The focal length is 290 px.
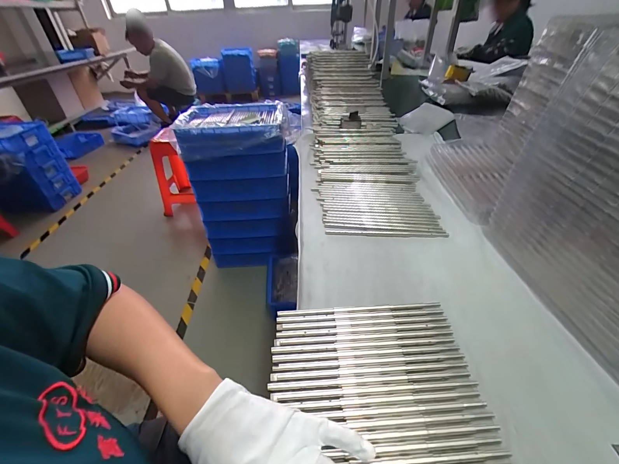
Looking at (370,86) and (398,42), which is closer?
(370,86)

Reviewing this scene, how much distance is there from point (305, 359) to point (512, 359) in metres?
0.23

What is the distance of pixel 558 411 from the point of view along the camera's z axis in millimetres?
282

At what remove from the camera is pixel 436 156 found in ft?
2.30

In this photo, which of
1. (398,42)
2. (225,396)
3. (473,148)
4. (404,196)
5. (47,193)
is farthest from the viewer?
(47,193)

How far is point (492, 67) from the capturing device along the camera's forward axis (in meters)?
1.25

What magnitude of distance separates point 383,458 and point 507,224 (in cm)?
37.7

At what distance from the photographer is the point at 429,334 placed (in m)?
0.34

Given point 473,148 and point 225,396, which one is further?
point 473,148

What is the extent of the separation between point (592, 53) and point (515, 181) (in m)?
0.17

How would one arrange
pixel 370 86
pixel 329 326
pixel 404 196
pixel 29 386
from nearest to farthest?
1. pixel 29 386
2. pixel 329 326
3. pixel 404 196
4. pixel 370 86

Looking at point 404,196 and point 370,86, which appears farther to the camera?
point 370,86

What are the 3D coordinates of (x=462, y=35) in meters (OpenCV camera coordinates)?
(0.883, -1.139, 1.649)

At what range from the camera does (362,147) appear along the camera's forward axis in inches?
29.24

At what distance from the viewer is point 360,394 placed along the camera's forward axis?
0.29 metres

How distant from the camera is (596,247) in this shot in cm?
31.6

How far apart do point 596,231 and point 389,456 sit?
0.32 m

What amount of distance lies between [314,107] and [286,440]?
1.07 meters

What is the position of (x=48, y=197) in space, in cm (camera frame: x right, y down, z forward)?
(-178.2, -23.5, 194.3)

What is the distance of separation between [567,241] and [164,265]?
212.1cm

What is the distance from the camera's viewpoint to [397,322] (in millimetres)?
353

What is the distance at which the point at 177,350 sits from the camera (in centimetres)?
28.1

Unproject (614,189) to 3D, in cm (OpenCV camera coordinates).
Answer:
(32.0, -4.4, 29.9)
